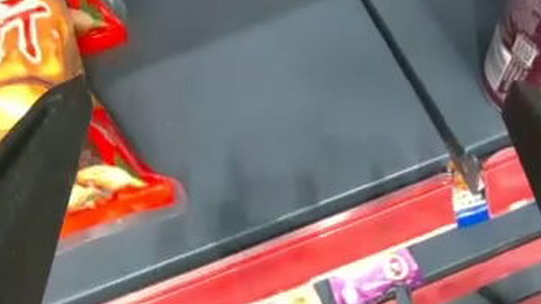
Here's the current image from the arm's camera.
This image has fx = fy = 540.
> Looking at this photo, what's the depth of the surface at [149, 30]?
36.9 centimeters
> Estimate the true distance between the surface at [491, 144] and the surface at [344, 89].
8.9 centimeters
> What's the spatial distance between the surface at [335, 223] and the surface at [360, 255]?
3.2 centimeters
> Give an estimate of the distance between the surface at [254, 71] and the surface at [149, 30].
8.6 centimeters
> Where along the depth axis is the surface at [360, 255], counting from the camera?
31.3 centimeters
